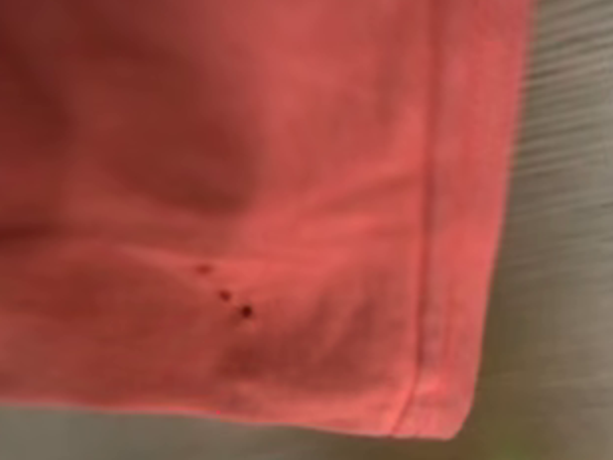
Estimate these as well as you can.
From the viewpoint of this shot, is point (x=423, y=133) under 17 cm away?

Yes.

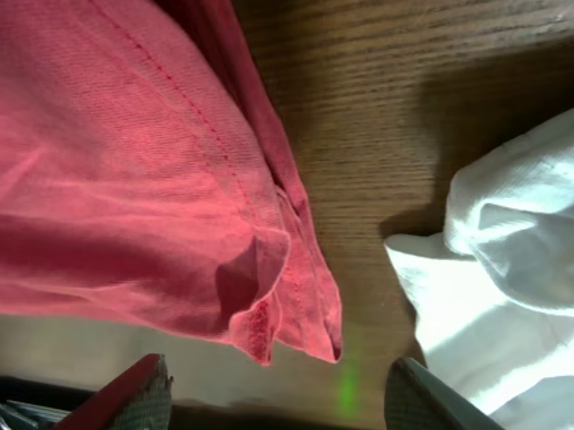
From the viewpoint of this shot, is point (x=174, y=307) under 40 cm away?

Yes.

